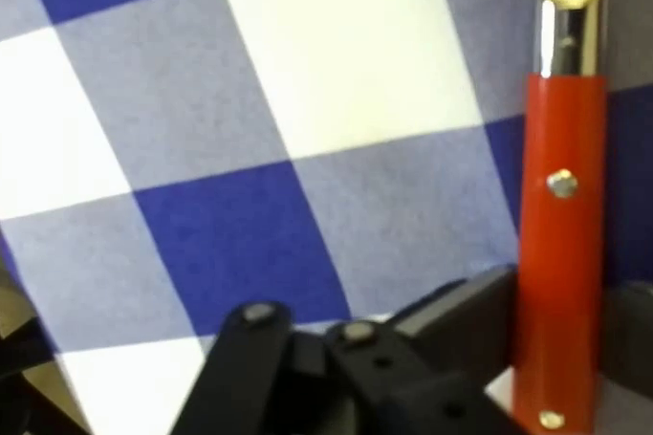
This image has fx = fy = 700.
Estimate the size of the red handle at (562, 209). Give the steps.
Actual size ~ 7.3 cm
Edges: (552, 432), (569, 75)
Size in the image = sqrt((569 - 552)**2 + (432 - 75)**2) = 357 px
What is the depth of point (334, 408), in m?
0.114
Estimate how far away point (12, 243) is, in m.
0.185
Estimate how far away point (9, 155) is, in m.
0.175
